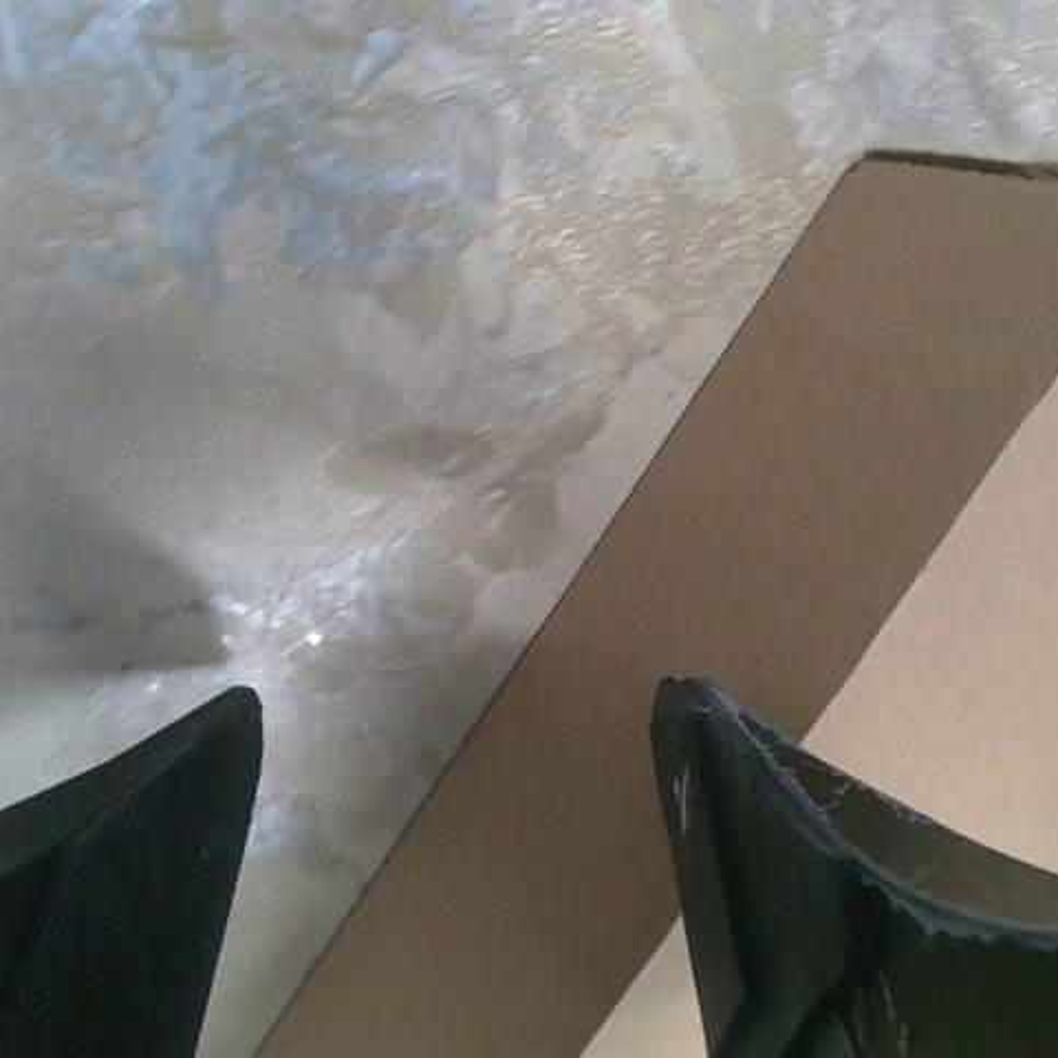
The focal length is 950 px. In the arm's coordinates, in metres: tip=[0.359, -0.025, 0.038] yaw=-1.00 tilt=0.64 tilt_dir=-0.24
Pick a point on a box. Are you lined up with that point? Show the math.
Box: at (973, 538)
Where the gripper would land if lowered straight down: (406, 617)
Offset right in the image ≈ 0.068 m
Offset up in the image ≈ 0.025 m
Image right, in the arm's axes = (cos(yaw), sin(yaw)) = (cos(-1.00), sin(-1.00)) = (0.540, -0.841)
Image up, in the arm's axes = (-sin(yaw), cos(yaw)) = (0.841, 0.540)
Move = offset right * image right + offset up * image up = 0.068 * (0.540, -0.841) + 0.025 * (0.841, 0.540) = (0.058, -0.044) m
Goal = tip + move = (0.359, -0.025) + (0.058, -0.044) = (0.417, -0.069) m
Distance to move = sqrt(0.058^2 + (-0.044)^2) = 0.073 m
Lined up (within 0.02 m)? 0.073 >= 0.02, so no
